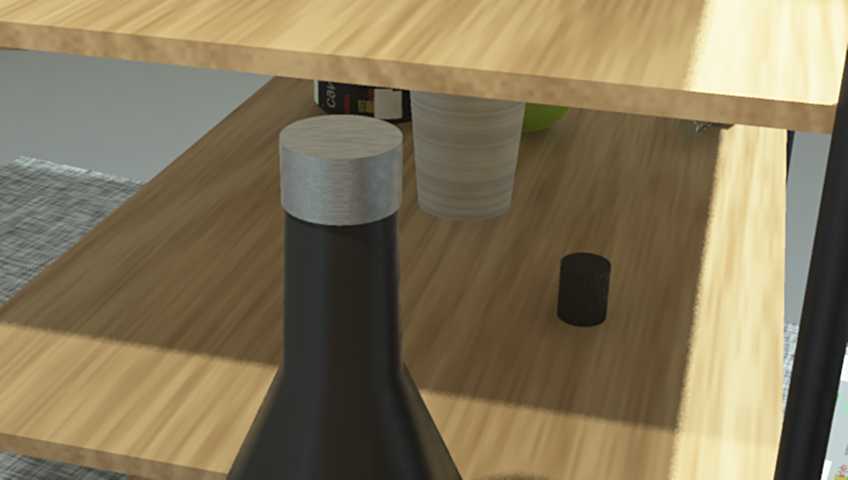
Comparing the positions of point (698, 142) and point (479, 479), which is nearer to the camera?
point (479, 479)

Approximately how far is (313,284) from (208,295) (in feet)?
0.771

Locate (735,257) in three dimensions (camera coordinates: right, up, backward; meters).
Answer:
(0.143, -0.008, -0.581)

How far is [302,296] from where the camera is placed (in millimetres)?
315

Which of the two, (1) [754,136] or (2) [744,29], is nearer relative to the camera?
(2) [744,29]

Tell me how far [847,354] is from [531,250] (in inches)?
10.11

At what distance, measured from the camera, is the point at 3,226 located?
960mm

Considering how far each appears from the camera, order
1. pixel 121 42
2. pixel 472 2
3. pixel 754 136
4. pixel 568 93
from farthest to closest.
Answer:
pixel 754 136
pixel 472 2
pixel 121 42
pixel 568 93

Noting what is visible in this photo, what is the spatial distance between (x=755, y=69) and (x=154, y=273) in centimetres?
30.0

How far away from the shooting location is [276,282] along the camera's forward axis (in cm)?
54.9

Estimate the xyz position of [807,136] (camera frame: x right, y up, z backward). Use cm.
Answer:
(92.8, 25.1, -307.4)

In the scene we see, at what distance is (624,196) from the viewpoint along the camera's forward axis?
642mm

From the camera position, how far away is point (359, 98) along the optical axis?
2.352 feet

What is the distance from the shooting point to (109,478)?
0.679 metres

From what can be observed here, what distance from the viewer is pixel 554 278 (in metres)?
0.558

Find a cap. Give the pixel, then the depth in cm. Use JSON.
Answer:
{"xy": [583, 289], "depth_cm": 51.2}

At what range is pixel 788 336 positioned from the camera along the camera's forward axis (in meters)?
0.834

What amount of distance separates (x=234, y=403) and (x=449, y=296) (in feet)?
0.385
